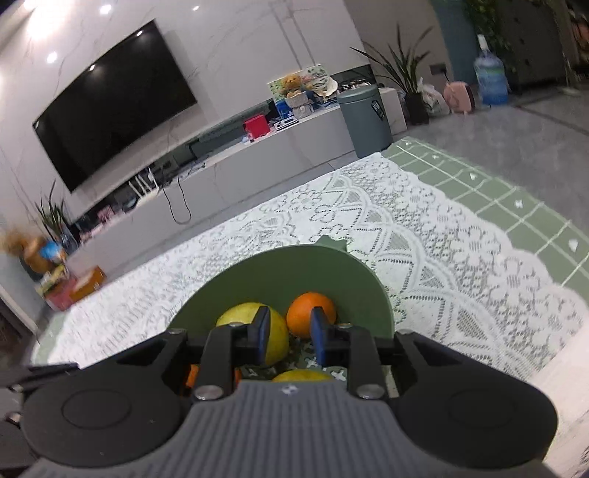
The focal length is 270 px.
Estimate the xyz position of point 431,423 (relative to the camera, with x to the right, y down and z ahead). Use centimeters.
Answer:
(3.0, 3.7, 4.3)

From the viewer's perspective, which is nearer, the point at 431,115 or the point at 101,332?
the point at 101,332

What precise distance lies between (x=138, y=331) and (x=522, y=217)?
0.59 m

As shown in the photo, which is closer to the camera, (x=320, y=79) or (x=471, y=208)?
(x=471, y=208)

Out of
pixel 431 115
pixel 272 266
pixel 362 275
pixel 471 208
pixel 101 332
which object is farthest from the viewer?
pixel 431 115

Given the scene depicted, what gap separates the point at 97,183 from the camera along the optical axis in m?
1.71

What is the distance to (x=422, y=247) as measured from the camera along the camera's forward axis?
0.967 feet

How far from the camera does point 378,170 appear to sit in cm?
47.7

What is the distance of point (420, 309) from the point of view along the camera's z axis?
0.780 ft

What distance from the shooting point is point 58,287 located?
166.5 cm

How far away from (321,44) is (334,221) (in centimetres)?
174.6

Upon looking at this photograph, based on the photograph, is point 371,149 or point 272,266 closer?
point 272,266

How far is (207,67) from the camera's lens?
1468 millimetres

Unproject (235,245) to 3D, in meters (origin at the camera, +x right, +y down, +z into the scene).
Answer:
(-0.094, -0.003, 0.473)

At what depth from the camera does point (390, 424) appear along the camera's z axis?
4.5cm

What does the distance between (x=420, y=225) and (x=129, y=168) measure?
2015mm

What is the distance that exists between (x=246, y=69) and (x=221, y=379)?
191.9 cm

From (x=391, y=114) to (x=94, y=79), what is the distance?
6.628 ft

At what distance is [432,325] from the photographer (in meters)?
0.22

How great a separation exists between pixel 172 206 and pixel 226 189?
377 mm

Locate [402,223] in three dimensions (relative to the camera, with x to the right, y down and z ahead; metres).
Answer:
(0.148, -0.032, 0.342)

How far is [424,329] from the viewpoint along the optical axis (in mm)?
221

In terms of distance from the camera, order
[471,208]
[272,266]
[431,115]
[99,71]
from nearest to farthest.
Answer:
[272,266] → [471,208] → [99,71] → [431,115]
